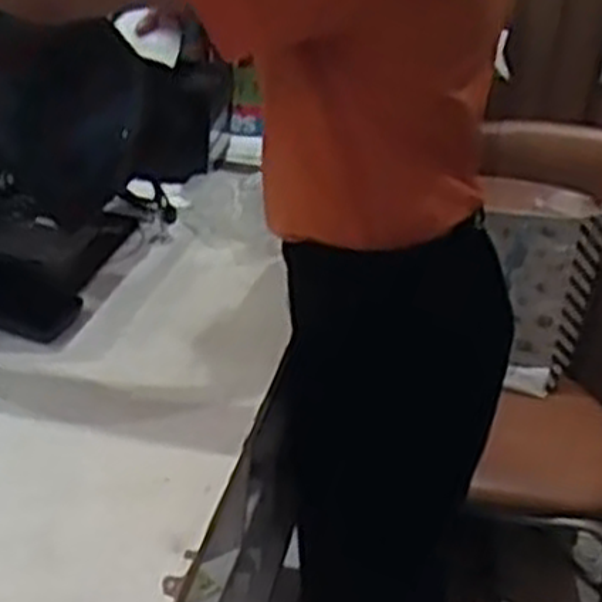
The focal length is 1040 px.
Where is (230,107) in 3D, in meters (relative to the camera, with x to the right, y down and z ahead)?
(-0.095, -0.253, 1.397)

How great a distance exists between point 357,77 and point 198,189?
43.8cm

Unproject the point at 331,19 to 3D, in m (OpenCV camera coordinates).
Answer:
(0.020, -0.203, 0.788)

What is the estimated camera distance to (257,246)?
1.164 m

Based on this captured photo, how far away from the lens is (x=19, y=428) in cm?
79.1

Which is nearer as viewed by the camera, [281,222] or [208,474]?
[208,474]

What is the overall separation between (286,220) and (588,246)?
3.091 ft

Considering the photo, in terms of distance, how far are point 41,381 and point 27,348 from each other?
58mm

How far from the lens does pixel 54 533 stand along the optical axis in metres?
0.707

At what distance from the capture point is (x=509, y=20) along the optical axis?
1.709 meters

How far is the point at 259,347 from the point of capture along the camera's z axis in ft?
3.276

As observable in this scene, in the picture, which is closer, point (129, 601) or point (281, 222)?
point (129, 601)

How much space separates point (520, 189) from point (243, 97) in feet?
1.808

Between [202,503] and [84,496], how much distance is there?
0.290 feet

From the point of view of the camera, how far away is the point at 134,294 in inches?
42.18

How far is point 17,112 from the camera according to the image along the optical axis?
128.0 centimetres

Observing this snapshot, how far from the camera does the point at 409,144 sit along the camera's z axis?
924 millimetres

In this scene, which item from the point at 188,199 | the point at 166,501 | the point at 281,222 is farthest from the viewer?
the point at 188,199

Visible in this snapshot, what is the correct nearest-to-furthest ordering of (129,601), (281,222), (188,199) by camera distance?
1. (129,601)
2. (281,222)
3. (188,199)

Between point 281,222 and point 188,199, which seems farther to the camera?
point 188,199

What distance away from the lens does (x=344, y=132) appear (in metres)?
0.877

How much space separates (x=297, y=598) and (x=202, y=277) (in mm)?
634

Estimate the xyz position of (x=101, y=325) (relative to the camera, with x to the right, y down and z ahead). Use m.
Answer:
(-0.194, 0.024, 1.002)
